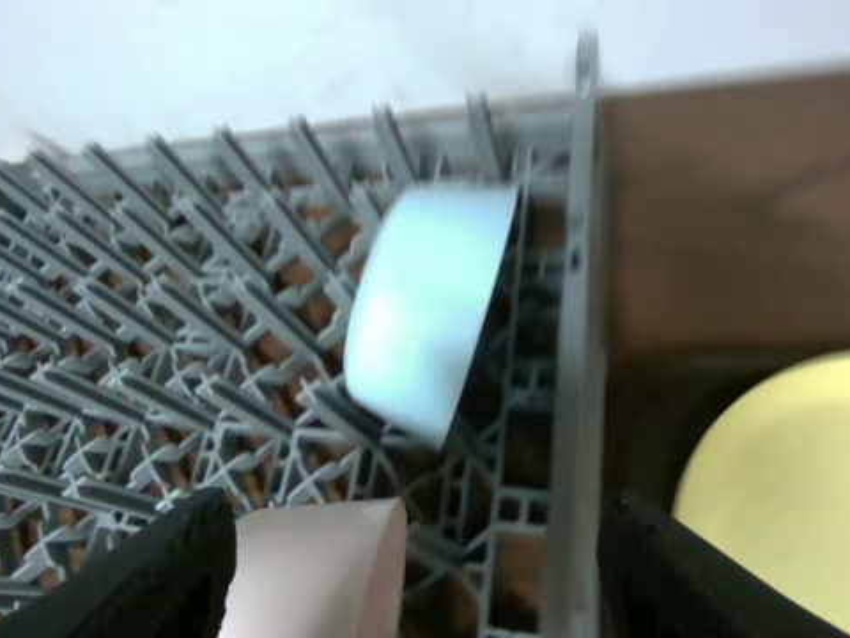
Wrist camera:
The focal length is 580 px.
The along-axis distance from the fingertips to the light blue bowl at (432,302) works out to 12cm.
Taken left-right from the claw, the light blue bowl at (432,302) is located 1cm right.
